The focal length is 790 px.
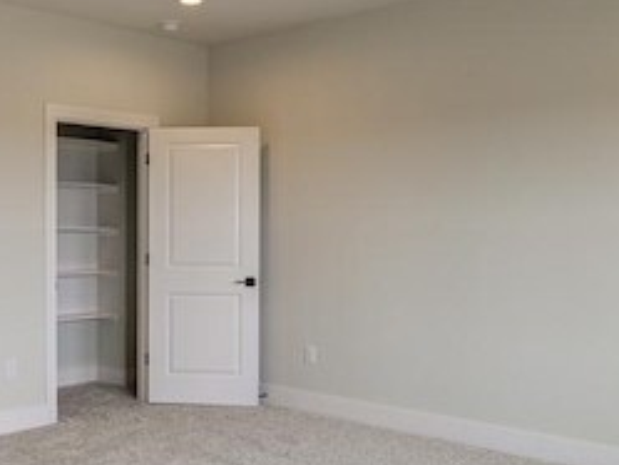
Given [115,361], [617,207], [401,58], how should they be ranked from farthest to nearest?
[115,361] > [401,58] > [617,207]

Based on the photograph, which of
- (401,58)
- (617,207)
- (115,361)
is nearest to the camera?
(617,207)

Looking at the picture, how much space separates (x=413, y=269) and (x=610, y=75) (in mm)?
1571

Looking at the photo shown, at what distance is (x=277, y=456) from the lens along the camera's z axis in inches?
176

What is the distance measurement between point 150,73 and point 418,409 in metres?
3.02

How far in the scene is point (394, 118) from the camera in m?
5.32

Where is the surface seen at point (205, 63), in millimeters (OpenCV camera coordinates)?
(-849, -1338, 6255)

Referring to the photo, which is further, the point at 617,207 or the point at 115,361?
the point at 115,361

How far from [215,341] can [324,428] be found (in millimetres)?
1092

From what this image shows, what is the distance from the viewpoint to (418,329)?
5.17 meters

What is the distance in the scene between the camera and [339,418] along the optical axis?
5420mm

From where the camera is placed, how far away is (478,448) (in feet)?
15.8

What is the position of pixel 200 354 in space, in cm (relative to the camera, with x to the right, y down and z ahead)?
(-82, 90, 573)

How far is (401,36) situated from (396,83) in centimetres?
30

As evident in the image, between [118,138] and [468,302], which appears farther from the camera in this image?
[118,138]

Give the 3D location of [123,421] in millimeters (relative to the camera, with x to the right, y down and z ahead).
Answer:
(-1250, 1261, 5117)

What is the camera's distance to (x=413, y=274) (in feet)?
17.1

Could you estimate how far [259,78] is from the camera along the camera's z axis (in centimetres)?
599

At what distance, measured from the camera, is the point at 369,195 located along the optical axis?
541 cm

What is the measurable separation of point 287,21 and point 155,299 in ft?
7.21

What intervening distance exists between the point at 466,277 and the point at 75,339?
3.28 meters

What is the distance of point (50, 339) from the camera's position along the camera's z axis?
504 centimetres

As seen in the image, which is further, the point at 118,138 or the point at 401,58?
the point at 118,138
